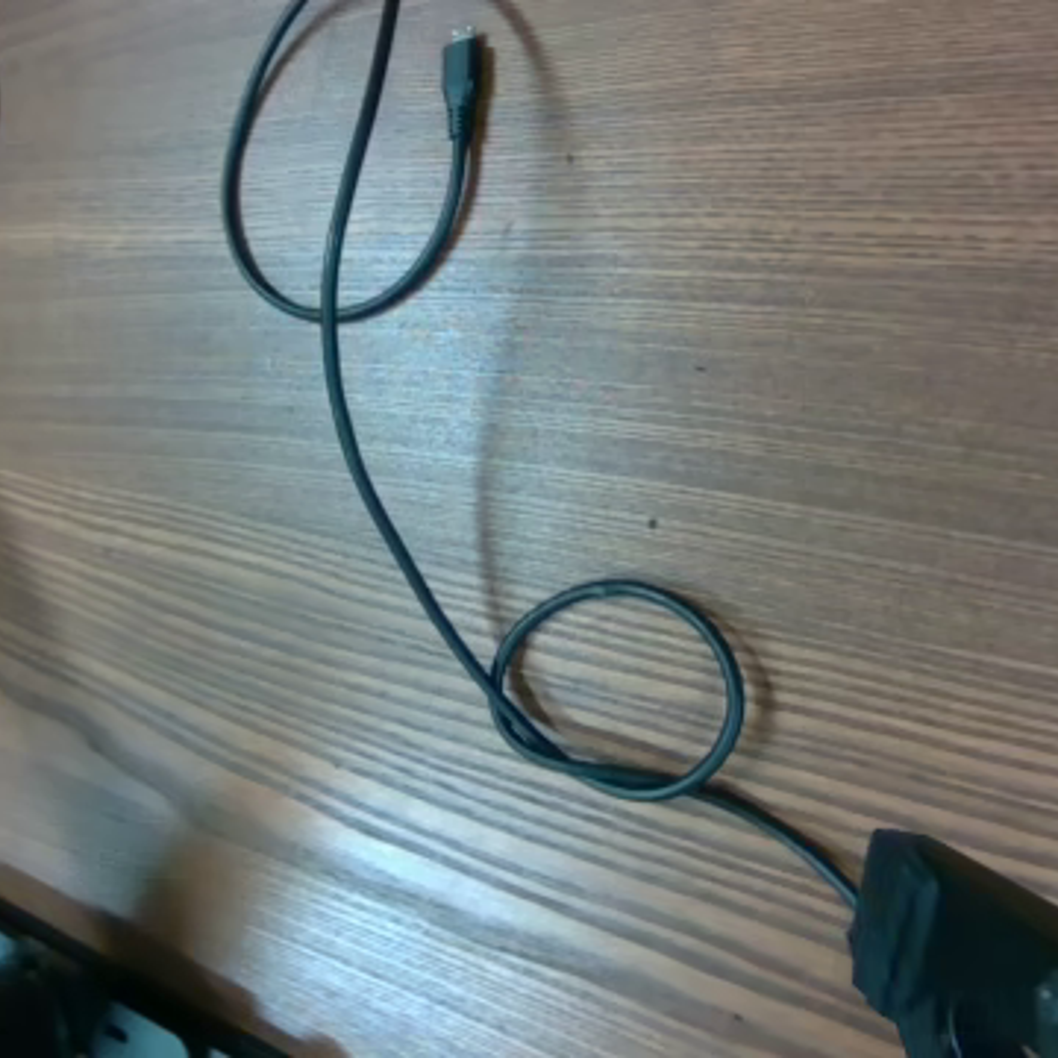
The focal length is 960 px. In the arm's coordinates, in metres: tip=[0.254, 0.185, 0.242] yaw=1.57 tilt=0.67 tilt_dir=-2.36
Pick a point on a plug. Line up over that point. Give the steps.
Plug: pixel (465, 48)
Where the gripper would land: (793, 657)
Error right in the picture ≈ -0.117 m
Error up in the picture ≈ 0.230 m
Picture right, in the arm's axes = (cos(yaw), sin(yaw)) = (cos(1.57), sin(1.57)) = (0.001, 1.000)
Picture up, in the arm's axes = (-sin(yaw), cos(yaw)) = (-1.000, 0.001)
Move = error right × picture right + error up × picture up = -0.117 × (0.001, 1.000) + 0.230 × (-1.000, 0.001) = (-0.230, -0.117) m
Goal = tip + move = (0.254, 0.185) + (-0.230, -0.117) = (0.024, 0.068) m
Length of the move = √((-0.230)² + (-0.117)²) = 0.258 m
Already lined up (within 0.02 m)? 0.258 ≥ 0.02, so no
